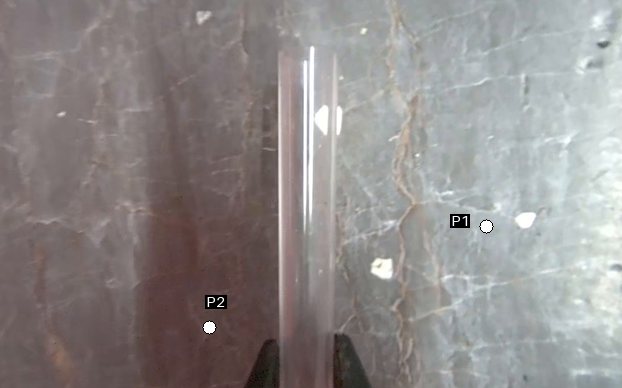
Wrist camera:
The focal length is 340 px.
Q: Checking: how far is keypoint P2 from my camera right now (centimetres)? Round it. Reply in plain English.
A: It's 14cm away.
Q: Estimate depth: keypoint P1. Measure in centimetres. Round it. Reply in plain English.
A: 10cm, roughly.
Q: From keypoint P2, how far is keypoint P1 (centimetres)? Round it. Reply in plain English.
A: Roughly 11cm in a straight line.
